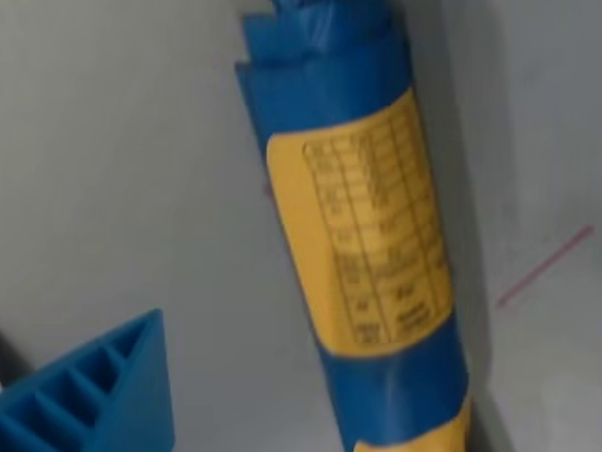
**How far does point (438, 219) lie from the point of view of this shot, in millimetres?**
Around 234 millimeters.

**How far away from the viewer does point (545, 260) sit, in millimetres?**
Around 259 millimeters.

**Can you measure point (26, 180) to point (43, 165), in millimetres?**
Around 5 millimeters.

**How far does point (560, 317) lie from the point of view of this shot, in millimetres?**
Around 263 millimeters.

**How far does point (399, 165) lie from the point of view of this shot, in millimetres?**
Around 222 millimeters.

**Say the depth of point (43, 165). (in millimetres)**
Around 261 millimeters.

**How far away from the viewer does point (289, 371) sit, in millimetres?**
Around 272 millimeters.

